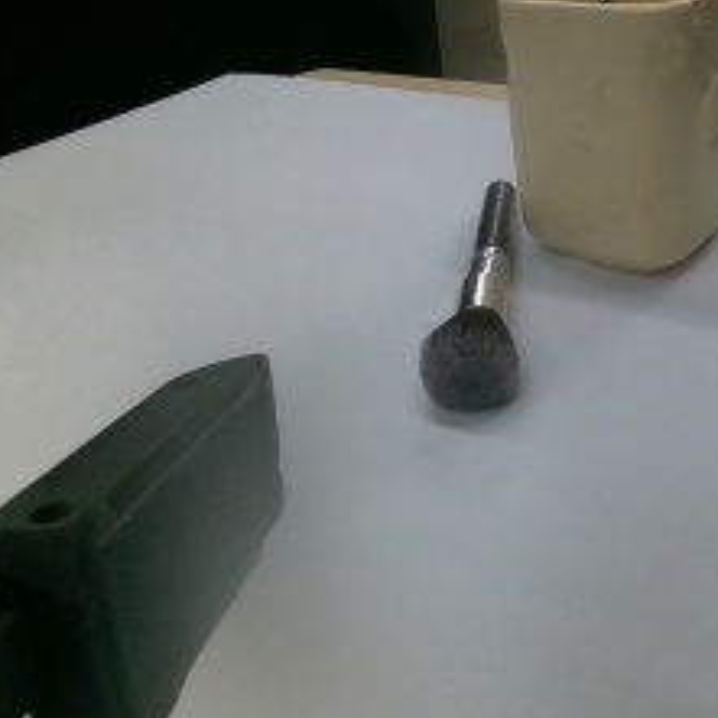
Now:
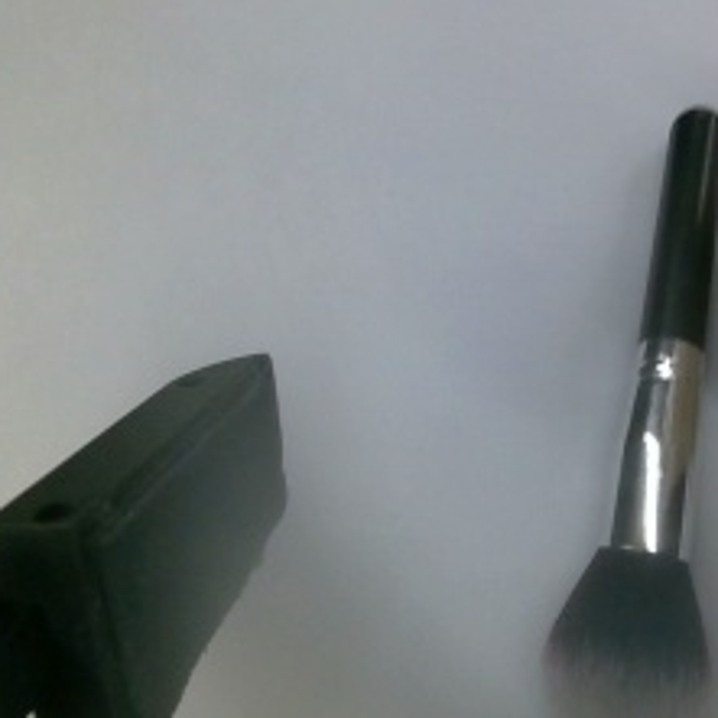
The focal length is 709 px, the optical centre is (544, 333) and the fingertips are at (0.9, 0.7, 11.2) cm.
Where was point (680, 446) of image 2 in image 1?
[497, 279]
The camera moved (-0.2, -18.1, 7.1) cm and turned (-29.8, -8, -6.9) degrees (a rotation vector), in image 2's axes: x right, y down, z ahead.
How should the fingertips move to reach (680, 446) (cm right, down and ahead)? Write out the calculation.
Match in image 1: (497, 279)
Lens distortion: small
Corrected for the turn = (497, 279) rotated by (29.8, 8, 6.9) degrees = (633, -148)
Disparity in y = -148 - 446 = -594 px
Pixels from centre = -148 - 333 = -481 px
Depth = (focal length × move down - pixels from centre × move ahead) / disparity = (709 × (-18.1) - (-481) × 7.1) / (-594) = (-12832.9 - (-3415.1)) / (-594) = -9417.8 / (-594) = 15.9 cm
Right of the camera = (x - centre x) × depth / focal length = (680 - 544) × 15.9 / 709 = 3.0 cm
Down from the camera = (y - centre y) × depth / focal length = (446 - 333) × 15.9 / 709 = 2.5 cm
Offset = (right, down, depth) - fingertips = (3.0, 2.5, 15.9) - (0.9, 0.7, 11.2) = (2.1, 1.8, 4.7) cm
Would closing now pinch that exact spot? no
